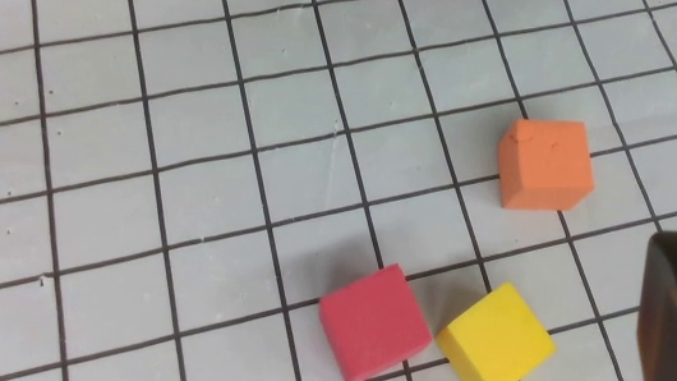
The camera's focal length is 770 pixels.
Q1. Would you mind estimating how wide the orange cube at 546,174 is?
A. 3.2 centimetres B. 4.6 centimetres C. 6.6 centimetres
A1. B

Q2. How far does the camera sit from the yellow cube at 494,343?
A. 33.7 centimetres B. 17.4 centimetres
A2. A

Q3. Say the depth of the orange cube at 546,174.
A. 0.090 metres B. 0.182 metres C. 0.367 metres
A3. C

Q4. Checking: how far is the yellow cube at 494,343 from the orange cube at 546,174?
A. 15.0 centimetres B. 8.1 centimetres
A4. B

